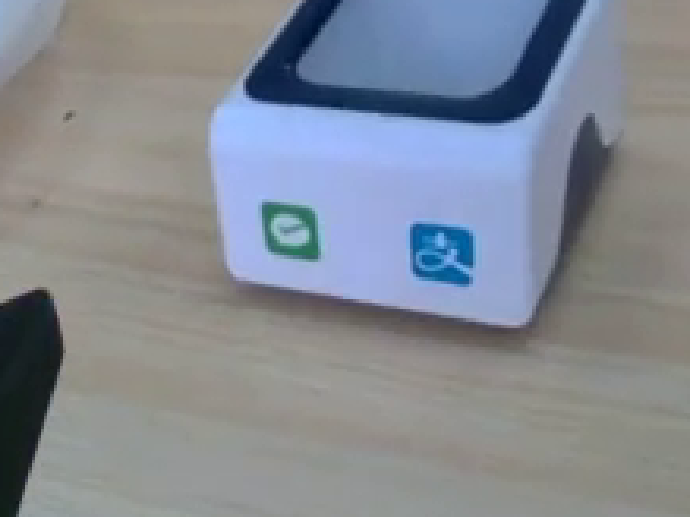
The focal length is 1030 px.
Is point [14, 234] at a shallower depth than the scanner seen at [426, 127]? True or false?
false

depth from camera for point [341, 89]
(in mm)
294 mm from the camera.

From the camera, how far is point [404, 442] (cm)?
It's roughly 26.9 cm from the lens.

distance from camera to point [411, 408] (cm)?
Depth: 27.8 cm.

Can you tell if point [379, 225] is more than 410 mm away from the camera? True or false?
false

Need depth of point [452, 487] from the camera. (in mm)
256 mm from the camera.

